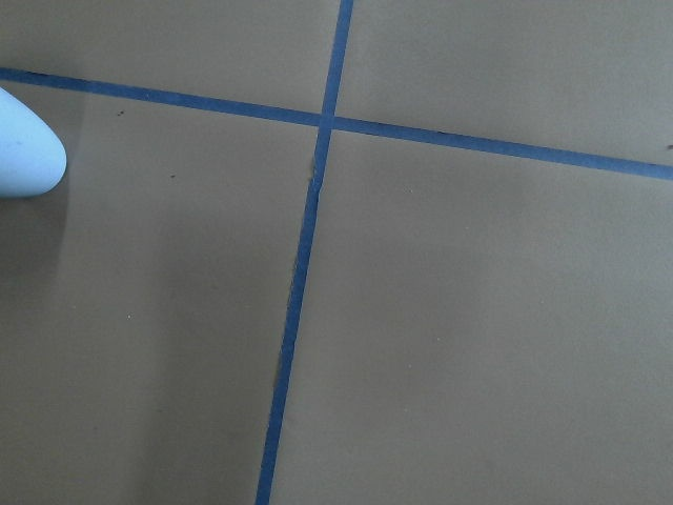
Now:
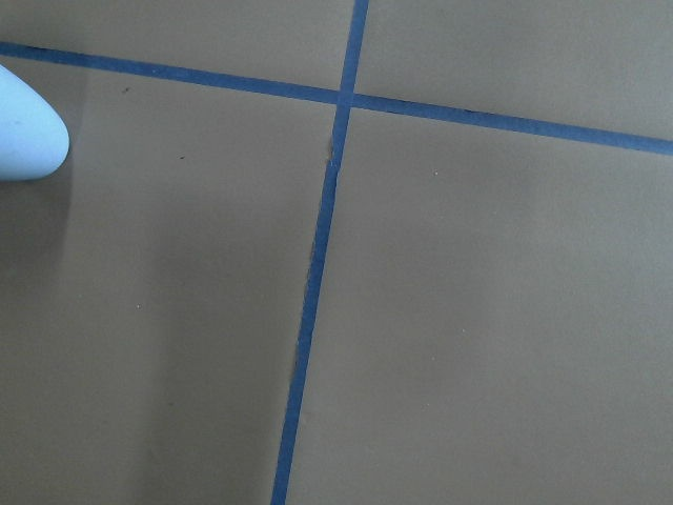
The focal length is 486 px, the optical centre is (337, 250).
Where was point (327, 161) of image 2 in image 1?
[309, 179]
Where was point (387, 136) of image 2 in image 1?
[366, 156]
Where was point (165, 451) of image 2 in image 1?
[153, 457]
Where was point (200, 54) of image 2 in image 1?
[191, 79]
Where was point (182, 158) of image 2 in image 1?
[173, 176]
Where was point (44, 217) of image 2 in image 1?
[41, 232]
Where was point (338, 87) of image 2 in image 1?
[319, 111]
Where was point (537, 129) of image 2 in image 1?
[506, 150]
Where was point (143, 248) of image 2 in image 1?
[135, 262]
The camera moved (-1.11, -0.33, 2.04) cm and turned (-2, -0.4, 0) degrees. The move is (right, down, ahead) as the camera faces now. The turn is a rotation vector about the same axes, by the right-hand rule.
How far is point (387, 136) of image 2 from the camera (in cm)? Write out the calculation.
In image 1: (366, 156)
Lens distortion: small
With the camera's turn undone = (366, 156) rotated by (2, 0.4, 0) degrees = (370, 138)
Shift in x = 370 − 387 = -17 px
Pixels from centre = 370 − 337 = 33 px
Depth = (focal length × move right − pixels from centre × move ahead) ÷ shift = (486 × (-1.11) − 33 × 2.04) ÷ (-17) = (-539.46 − 67.32) ÷ (-17) = -606.78 ÷ (-17) = 35.7 cm
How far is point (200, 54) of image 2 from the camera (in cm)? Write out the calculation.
In image 1: (191, 79)
Lens distortion: small
With the camera's turn undone = (191, 79) rotated by (2, 0.4, 0) degrees = (193, 60)
Shift in x = 193 − 200 = -7 px, too small to triangulate
Depth by eye ≈ 35.6 cm
